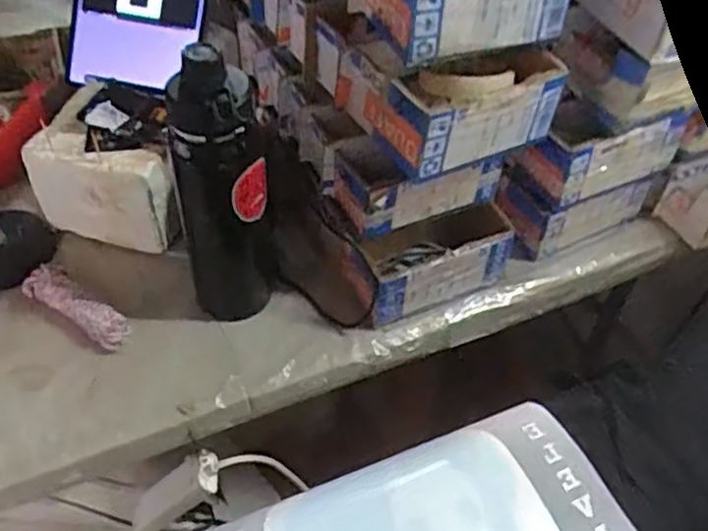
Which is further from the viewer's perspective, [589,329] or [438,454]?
[589,329]

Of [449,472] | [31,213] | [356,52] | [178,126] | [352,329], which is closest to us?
[449,472]

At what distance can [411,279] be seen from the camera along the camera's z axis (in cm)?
67.3

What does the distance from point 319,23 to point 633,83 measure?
0.951 ft

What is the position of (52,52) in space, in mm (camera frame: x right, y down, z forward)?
(-391, -276, 906)

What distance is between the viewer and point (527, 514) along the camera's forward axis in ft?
1.410

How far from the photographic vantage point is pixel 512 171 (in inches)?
30.20

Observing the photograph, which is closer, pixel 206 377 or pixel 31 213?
pixel 206 377

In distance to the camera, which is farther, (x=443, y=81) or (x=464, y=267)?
(x=464, y=267)

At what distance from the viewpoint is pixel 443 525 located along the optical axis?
429 millimetres

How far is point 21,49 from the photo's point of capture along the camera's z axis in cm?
95.6

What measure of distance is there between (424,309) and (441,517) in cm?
30.6

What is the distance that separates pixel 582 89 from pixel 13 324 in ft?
2.066

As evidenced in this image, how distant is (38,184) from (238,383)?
1.023ft

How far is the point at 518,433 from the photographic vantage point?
47.9cm

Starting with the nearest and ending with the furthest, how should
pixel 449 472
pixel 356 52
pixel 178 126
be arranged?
1. pixel 449 472
2. pixel 178 126
3. pixel 356 52

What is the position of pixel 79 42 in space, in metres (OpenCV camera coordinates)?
(-0.321, -0.260, 0.817)

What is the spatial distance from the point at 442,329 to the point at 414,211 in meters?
0.138

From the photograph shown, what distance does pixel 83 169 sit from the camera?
70.4 centimetres

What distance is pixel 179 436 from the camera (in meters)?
0.647

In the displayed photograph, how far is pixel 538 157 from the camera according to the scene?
27.43 inches

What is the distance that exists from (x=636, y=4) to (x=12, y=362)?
0.652 m

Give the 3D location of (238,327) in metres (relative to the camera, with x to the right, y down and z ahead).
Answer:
(-0.116, 0.063, 0.702)
